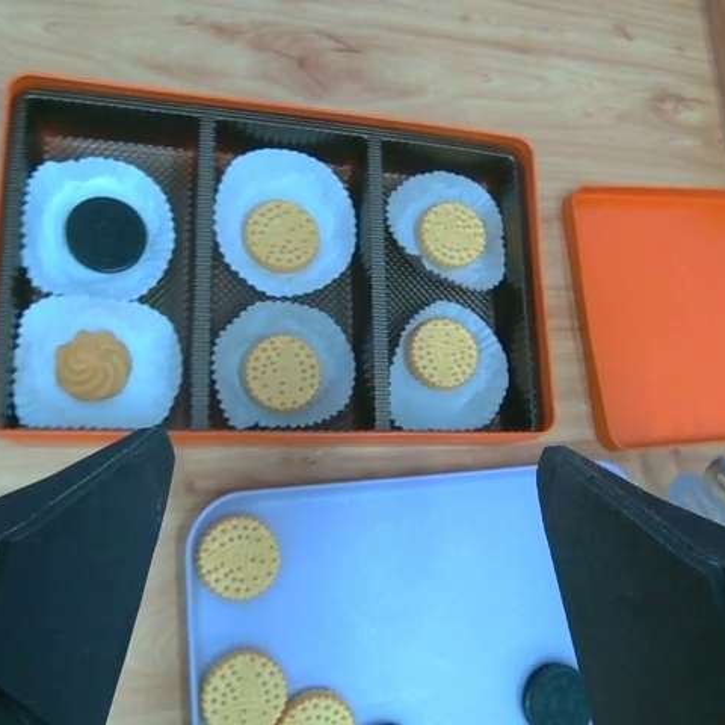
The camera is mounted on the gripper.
Q1. To move the brown swirl farther from the middle of the picture, which way would it have to go, right or left?
A1. left

Q2. Which side of the image, right or left, is nearer to the brown swirl?
A2. left

